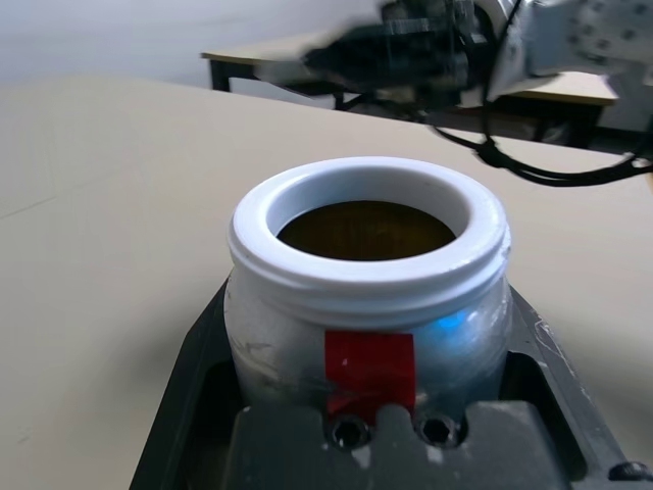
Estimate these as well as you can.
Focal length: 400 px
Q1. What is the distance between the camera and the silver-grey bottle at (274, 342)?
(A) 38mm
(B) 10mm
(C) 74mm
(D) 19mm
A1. C

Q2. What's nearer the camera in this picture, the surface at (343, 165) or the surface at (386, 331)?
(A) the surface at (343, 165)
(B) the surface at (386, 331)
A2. B

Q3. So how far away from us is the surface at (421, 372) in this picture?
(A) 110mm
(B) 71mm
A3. B

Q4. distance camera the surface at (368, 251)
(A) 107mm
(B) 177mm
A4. A

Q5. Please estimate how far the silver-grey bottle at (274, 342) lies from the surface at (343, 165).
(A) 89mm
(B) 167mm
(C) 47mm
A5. C

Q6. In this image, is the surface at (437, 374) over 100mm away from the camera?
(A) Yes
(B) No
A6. B

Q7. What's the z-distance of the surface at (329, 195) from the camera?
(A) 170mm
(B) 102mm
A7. B

